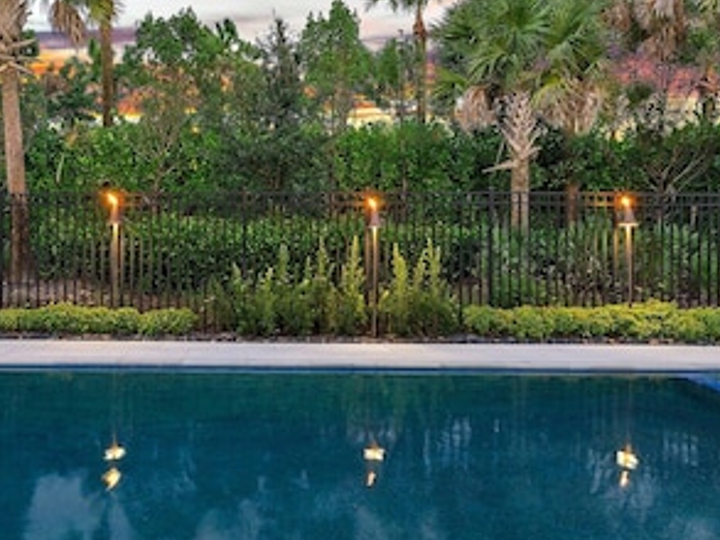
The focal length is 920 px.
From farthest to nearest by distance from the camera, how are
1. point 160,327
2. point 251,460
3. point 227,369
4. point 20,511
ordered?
point 160,327
point 227,369
point 251,460
point 20,511

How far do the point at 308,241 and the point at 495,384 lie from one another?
557 centimetres

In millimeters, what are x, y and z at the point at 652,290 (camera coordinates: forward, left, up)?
(13947, -4118, -270)

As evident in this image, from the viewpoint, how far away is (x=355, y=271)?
1243 centimetres

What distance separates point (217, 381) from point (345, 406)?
151 cm

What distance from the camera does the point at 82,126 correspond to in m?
24.4

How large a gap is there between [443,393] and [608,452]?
2.18 metres

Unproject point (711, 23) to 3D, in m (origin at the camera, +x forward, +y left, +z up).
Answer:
(17.37, -6.25, 4.47)

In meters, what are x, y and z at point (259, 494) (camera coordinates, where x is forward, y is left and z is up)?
(6.15, 0.67, -1.47)

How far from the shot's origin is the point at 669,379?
10215 millimetres

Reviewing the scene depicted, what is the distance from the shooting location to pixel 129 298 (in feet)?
46.3

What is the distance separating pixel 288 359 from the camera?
1033cm

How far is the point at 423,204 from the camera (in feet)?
43.9

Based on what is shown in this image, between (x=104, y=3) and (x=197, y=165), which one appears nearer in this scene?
(x=104, y=3)

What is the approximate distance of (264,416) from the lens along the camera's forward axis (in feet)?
26.9

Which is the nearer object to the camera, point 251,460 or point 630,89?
point 251,460

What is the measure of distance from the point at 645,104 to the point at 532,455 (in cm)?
1710

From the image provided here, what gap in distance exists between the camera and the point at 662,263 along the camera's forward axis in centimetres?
1382

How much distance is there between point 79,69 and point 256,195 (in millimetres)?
15962

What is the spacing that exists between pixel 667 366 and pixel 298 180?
37.3 ft

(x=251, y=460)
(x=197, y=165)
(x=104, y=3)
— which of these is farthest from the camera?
(x=197, y=165)

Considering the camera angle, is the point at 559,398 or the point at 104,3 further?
the point at 104,3

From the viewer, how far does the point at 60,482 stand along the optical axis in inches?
244
